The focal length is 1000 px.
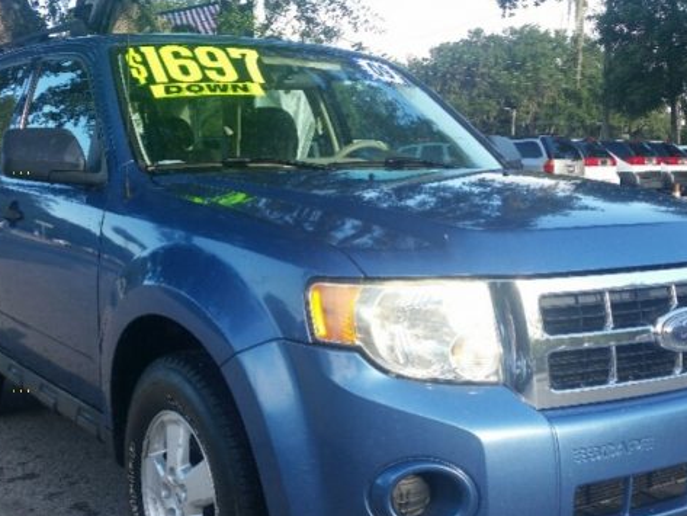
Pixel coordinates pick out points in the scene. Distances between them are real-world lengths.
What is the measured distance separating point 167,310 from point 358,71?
77.5 inches

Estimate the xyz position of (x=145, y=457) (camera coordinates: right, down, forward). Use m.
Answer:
(-0.63, 0.63, 3.14)

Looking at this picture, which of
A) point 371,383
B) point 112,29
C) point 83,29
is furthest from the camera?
point 112,29

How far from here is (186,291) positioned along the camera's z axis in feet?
9.32

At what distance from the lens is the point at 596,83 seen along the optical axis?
5631cm

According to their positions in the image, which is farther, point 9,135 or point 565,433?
point 9,135

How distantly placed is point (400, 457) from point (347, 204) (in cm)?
83

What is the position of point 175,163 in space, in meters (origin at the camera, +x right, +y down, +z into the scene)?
(-0.60, -0.33, 3.57)

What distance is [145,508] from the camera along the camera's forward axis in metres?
3.15

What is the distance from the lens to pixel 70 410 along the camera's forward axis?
384cm

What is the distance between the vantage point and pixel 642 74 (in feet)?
122

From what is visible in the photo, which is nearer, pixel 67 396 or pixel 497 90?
pixel 67 396

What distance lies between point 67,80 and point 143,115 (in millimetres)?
633

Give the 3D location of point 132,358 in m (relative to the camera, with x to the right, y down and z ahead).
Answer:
(-0.70, 0.33, 3.29)

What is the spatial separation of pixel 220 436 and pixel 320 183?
948mm

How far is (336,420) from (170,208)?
3.46 feet

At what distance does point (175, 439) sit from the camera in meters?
3.00

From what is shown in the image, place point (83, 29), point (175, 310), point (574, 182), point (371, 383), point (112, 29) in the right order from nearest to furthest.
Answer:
point (371, 383) < point (175, 310) < point (574, 182) < point (83, 29) < point (112, 29)

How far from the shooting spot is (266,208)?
2901 mm

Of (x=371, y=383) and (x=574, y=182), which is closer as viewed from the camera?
(x=371, y=383)

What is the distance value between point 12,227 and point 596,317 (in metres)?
2.63

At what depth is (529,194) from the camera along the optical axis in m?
3.23

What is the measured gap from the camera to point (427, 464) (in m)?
2.35
